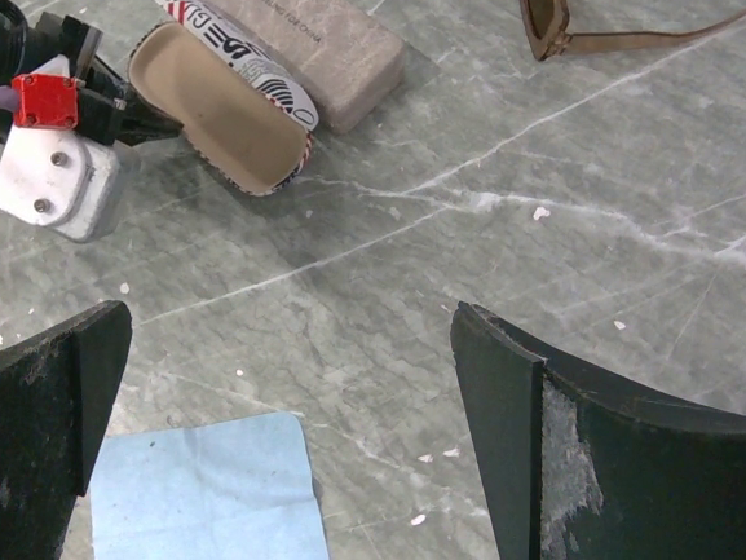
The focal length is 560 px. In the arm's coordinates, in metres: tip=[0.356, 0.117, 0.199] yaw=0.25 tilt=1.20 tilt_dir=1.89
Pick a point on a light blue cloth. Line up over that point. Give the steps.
Light blue cloth: at (199, 495)
Going straight down, the gripper lands at: (361, 382)
Error right in the image ≈ -0.095 m
Error up in the image ≈ -0.062 m
Image right, in the arm's axes = (cos(yaw), sin(yaw)) = (cos(0.25), sin(0.25)) = (0.969, 0.247)
Image up, in the arm's axes = (-sin(yaw), cos(yaw)) = (-0.247, 0.969)
Move = error right × image right + error up × image up = -0.095 × (0.969, 0.247) + (-0.062) × (-0.247, 0.969) = (-0.077, -0.084) m
Target = tip + move = (0.356, 0.117) + (-0.077, -0.084) = (0.279, 0.033) m
Distance to move = √((-0.077)² + (-0.084)²) = 0.114 m
Already lined up (within 0.02 m)? 0.114 ≥ 0.02, so no
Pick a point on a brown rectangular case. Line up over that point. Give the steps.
Brown rectangular case: at (330, 43)
Going straight down, the gripper lands at: (361, 382)
Error right in the image ≈ -0.010 m
Error up in the image ≈ 0.208 m
Image right, in the arm's axes = (cos(yaw), sin(yaw)) = (cos(0.25), sin(0.25)) = (0.969, 0.247)
Image up, in the arm's axes = (-sin(yaw), cos(yaw)) = (-0.247, 0.969)
Move = error right × image right + error up × image up = -0.010 × (0.969, 0.247) + 0.208 × (-0.247, 0.969) = (-0.061, 0.199) m
Target = tip + move = (0.356, 0.117) + (-0.061, 0.199) = (0.295, 0.316) m
Distance to move = √((-0.061)² + 0.199²) = 0.208 m
Already lined up (within 0.02 m)? 0.208 ≥ 0.02, so no
